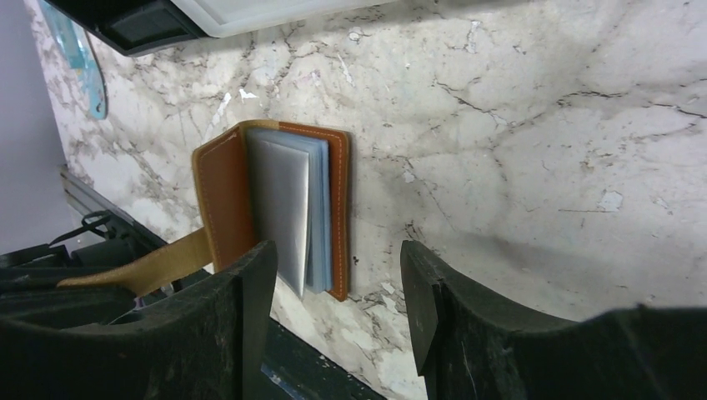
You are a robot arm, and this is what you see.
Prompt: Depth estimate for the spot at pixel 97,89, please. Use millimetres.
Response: I'd say 398 mm.

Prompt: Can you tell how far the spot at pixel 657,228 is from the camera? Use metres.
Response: I'd say 0.120 m.

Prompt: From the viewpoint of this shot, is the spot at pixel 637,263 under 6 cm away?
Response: No.

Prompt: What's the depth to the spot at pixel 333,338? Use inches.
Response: About 10.0 in.

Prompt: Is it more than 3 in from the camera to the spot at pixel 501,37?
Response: Yes.

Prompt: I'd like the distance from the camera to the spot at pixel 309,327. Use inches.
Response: It's 10.5 in away.

